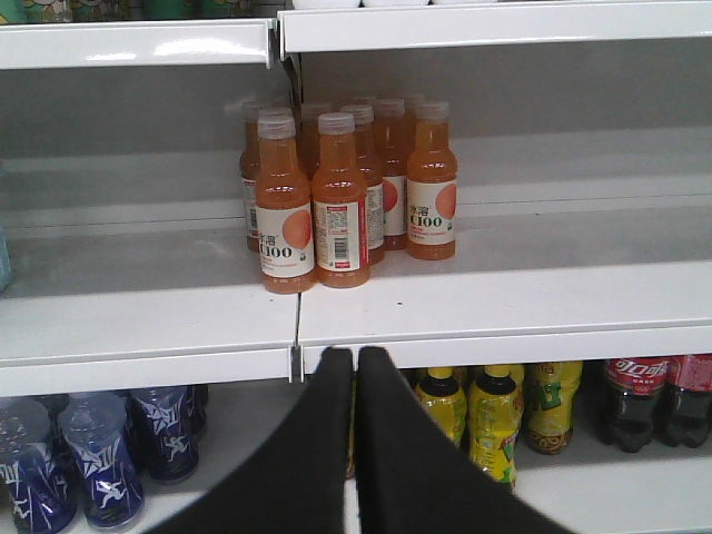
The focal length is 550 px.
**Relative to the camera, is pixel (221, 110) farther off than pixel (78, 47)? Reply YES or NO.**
YES

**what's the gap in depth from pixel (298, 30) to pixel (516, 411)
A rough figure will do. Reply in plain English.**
The gap is 25 cm.

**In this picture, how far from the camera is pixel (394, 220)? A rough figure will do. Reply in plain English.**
Around 73 cm.

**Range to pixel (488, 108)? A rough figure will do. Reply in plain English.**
Roughly 81 cm from the viewpoint.

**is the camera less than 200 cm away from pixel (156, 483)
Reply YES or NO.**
YES

